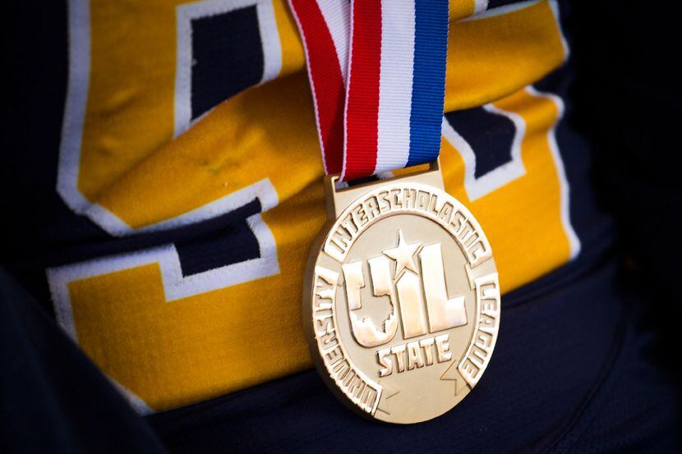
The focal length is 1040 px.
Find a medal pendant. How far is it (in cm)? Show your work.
Location: (399, 297)
Opposite edges: (394, 179), (407, 423)
Size in the image = √((407 − 394)² + (423 − 179)²) = 244 px
Real size ≈ 6.6 cm
Distance = focal length × real size / size in the image = 1040 × 6.6 / 244 = 28.1 cm
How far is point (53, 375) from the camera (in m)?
0.230
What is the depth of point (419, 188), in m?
0.284
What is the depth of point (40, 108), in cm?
24.4
